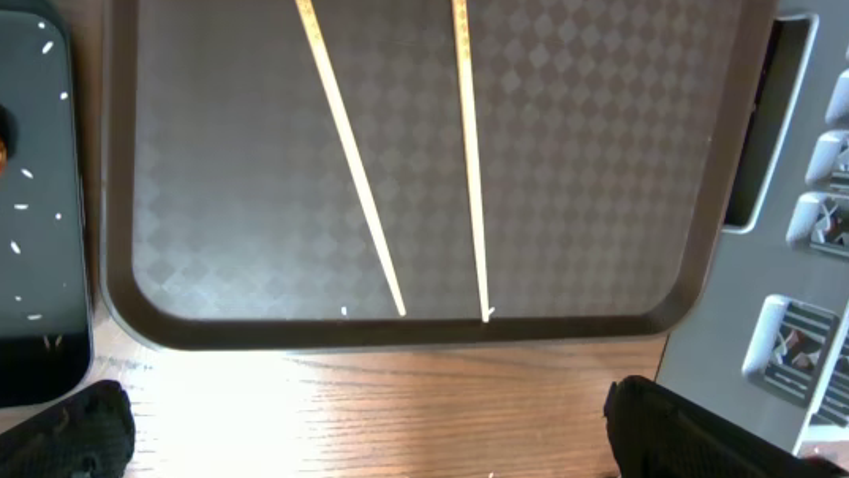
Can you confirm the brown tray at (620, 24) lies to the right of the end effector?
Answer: Yep.
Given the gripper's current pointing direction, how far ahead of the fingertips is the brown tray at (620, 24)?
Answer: Something like 28.2 centimetres.
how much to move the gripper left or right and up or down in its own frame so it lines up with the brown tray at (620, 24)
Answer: Shift 16.4 centimetres right and 4.3 centimetres up.
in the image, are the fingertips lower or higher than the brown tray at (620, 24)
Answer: In the image, the fingertips appear lower than the brown tray at (620, 24).
